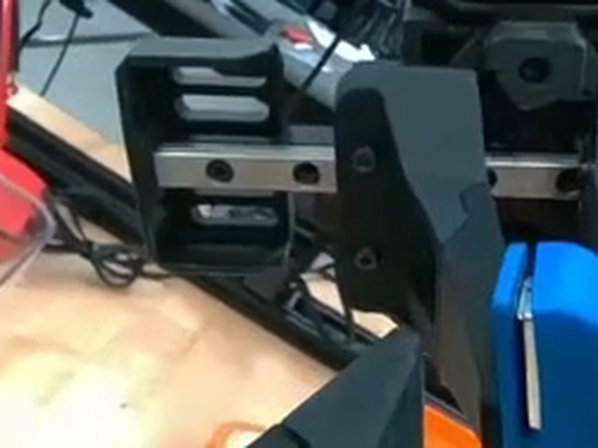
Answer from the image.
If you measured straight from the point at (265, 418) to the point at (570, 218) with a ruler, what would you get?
The direct distance between the point at (265, 418) and the point at (570, 218) works out to 16.8 inches.
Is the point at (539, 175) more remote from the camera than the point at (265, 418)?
no
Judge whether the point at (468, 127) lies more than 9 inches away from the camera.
no
